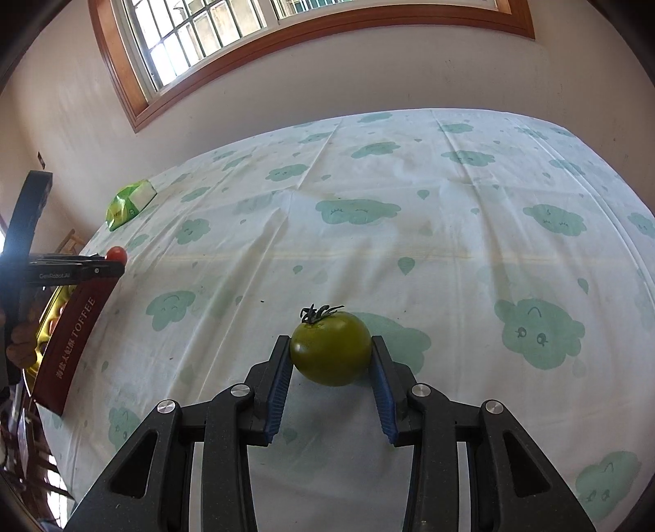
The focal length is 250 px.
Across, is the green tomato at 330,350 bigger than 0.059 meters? Nope.
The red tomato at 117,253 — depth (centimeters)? 20.6
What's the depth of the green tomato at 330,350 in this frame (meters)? 0.099
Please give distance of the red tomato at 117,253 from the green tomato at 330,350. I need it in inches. 10.4
